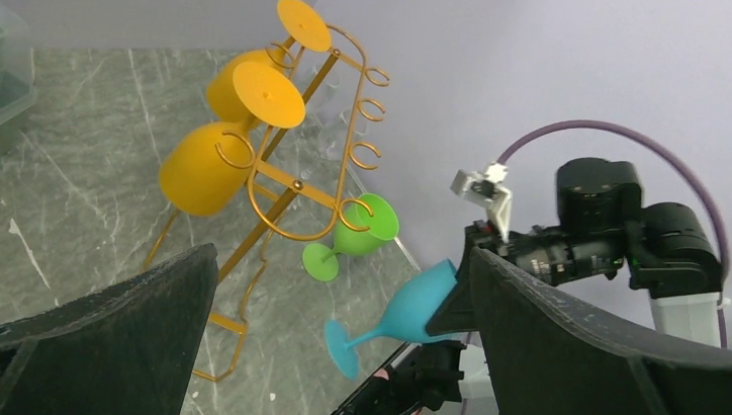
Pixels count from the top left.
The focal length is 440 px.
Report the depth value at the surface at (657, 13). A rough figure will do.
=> 64 cm
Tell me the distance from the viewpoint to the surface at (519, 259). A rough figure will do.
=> 42 cm
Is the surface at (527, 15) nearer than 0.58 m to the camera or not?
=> No
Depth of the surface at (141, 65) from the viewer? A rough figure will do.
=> 76 cm
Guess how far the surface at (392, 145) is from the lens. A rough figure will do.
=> 95 cm
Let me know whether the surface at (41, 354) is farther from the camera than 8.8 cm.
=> No
